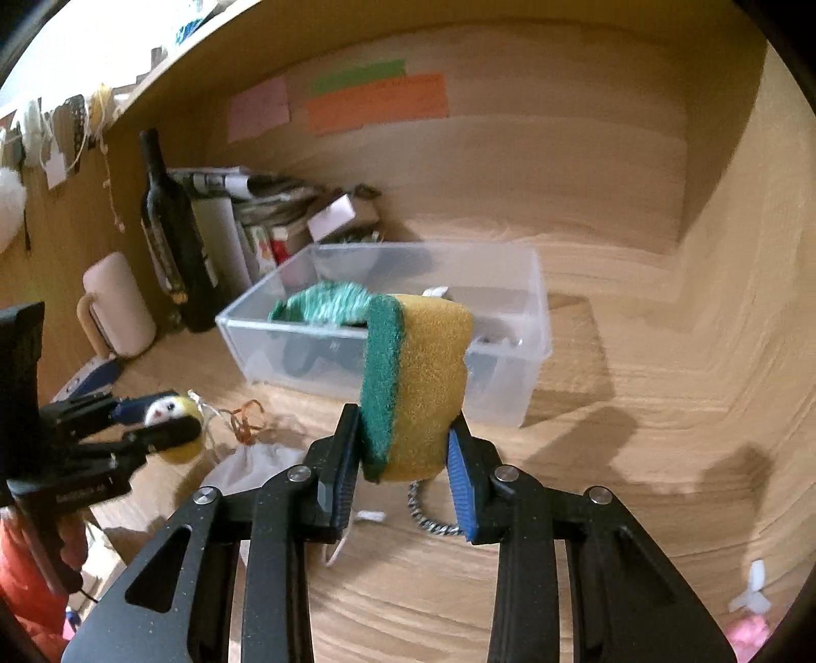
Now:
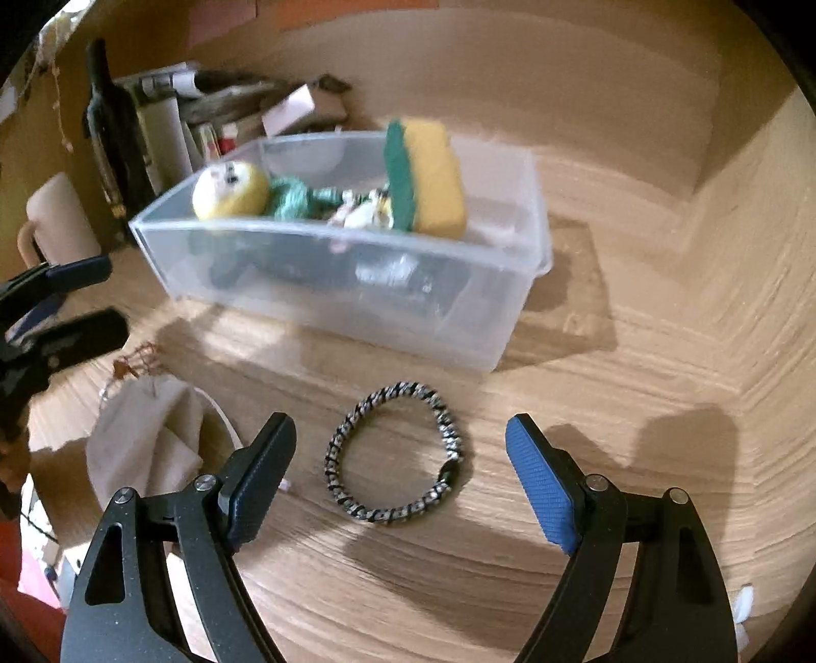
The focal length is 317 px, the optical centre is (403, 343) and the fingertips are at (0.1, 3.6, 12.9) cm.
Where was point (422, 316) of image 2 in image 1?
[467, 392]
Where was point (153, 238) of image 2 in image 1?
[236, 333]
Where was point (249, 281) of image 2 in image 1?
[320, 370]
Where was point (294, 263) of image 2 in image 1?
[359, 358]
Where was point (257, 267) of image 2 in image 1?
[325, 359]
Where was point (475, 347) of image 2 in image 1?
[506, 413]
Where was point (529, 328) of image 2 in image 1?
[543, 392]
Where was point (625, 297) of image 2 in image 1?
[621, 354]
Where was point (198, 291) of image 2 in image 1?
[275, 377]
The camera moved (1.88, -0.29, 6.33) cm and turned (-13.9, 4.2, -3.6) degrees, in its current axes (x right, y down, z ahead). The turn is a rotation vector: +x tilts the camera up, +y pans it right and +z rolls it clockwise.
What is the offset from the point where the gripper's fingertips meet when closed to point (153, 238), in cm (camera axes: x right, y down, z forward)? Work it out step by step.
Match in image 1: (236, 333)
Lens distortion: too large to triangulate
Depth: about 15.0 cm
Right of the camera: about -16.3 cm
Down from the camera: about -6.9 cm
Offset = (right, down, depth) - fingertips = (-16.3, -6.9, 15.0) - (0.1, 3.6, 12.9) = (-16.4, -10.5, 2.1) cm
Between the fingers? no
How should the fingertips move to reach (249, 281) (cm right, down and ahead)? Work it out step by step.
Match in image 1: (320, 370)
Lens distortion: too large to triangulate
Depth: about 16.1 cm
Right of the camera: about -8.7 cm
Down from the camera: about -3.5 cm
Offset = (right, down, depth) - fingertips = (-8.7, -3.5, 16.1) - (0.1, 3.6, 12.9) = (-8.8, -7.1, 3.2) cm
Between the fingers? no
